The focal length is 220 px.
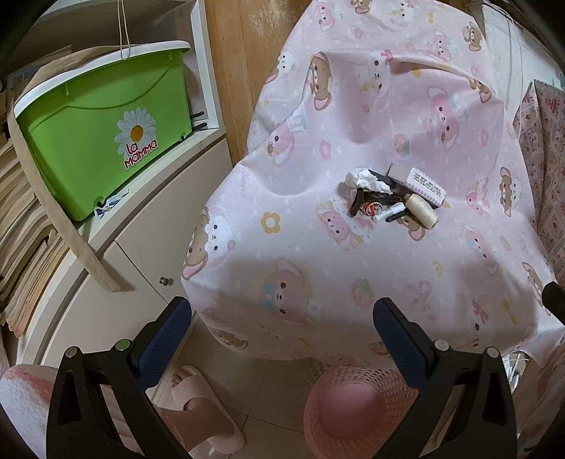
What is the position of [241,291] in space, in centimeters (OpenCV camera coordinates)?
(-3.7, 5.3, 19.6)

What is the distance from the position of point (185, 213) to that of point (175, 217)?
0.04m

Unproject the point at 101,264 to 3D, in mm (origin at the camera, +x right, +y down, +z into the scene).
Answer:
(-287, 47, 258)

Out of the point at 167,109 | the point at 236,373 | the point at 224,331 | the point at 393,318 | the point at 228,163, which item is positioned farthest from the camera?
the point at 228,163

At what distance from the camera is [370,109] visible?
23.1 centimetres

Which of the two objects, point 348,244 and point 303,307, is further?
point 348,244

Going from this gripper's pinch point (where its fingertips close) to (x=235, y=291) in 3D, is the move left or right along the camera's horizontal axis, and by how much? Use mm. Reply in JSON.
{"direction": "left", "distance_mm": 42}

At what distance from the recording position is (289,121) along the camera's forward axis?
23.4cm

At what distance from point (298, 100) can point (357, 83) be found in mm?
146

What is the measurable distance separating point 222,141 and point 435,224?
558 mm

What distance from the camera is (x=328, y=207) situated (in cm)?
27.3

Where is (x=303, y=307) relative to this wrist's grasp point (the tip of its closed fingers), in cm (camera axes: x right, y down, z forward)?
(2.0, 2.7, 4.9)

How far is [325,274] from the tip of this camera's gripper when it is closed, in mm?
82

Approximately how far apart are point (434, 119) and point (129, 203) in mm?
493

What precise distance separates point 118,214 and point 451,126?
0.53 metres

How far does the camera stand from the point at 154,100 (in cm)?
34.0

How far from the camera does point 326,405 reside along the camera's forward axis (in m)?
0.40

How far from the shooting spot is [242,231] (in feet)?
0.82

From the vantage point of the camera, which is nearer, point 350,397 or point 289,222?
point 289,222

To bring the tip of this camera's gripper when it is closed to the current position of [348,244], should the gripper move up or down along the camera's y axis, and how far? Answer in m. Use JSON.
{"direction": "up", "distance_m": 0.025}

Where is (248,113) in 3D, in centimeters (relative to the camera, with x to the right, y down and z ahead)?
(-11.0, -41.7, 65.7)

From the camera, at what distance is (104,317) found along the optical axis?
0.27 meters

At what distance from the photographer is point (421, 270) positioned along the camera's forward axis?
190mm

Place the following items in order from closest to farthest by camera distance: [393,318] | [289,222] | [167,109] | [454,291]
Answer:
[393,318]
[454,291]
[289,222]
[167,109]

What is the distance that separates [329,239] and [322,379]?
237 mm

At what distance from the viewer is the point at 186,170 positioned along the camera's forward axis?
450 mm

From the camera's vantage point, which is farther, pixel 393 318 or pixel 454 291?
pixel 454 291
